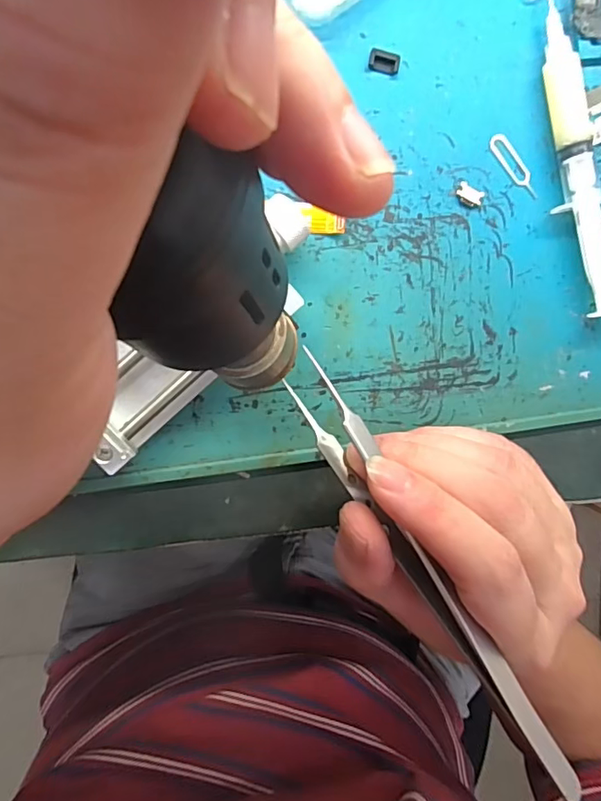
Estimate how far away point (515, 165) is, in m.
0.228
